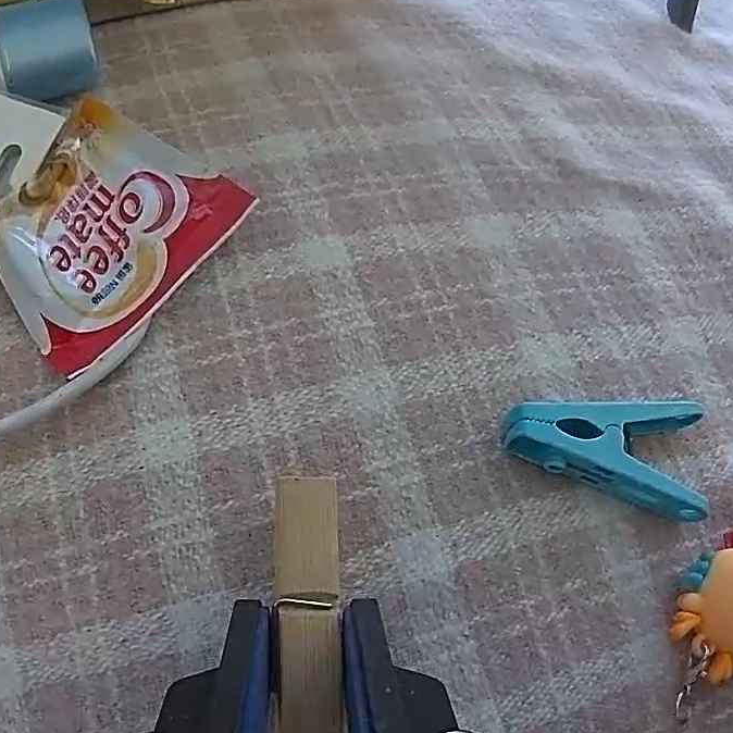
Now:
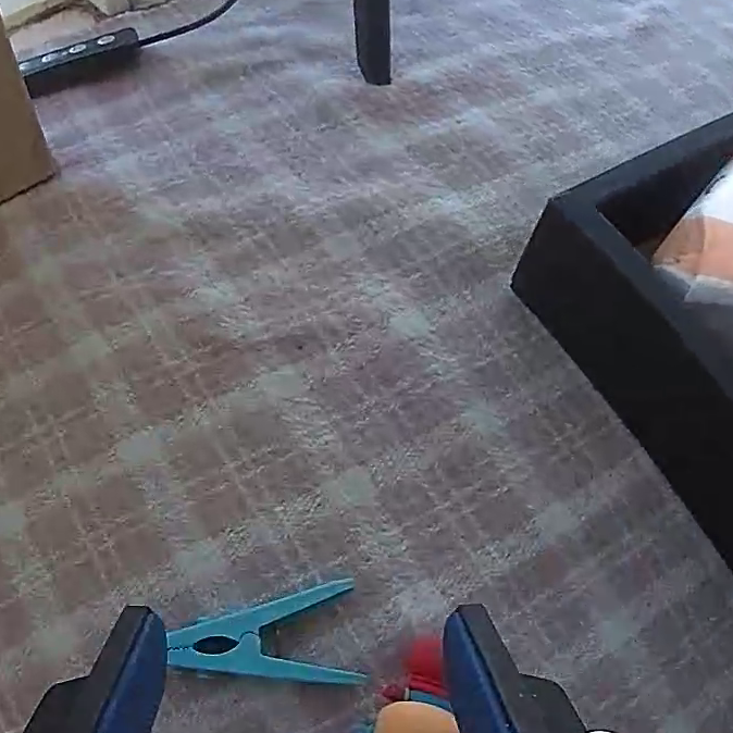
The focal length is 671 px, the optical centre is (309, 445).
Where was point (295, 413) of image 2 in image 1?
[638, 251]
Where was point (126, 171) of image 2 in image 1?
[466, 7]
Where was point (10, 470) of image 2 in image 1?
[335, 207]
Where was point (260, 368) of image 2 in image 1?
[606, 202]
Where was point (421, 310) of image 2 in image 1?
out of view
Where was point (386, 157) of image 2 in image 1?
[697, 86]
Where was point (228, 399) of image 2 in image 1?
[577, 217]
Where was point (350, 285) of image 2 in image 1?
[679, 168]
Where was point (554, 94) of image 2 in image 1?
out of view
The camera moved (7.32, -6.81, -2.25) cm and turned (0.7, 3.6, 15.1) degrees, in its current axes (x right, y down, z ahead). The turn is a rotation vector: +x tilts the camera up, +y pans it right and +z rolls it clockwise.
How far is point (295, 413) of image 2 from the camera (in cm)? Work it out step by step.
Match in image 1: (638, 251)
Lens distortion: too large to triangulate
Estimated depth ≈ 20.6 cm
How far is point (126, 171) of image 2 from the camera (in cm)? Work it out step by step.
Match in image 1: (466, 7)
Lens distortion: too large to triangulate
Estimated depth ≈ 24.3 cm
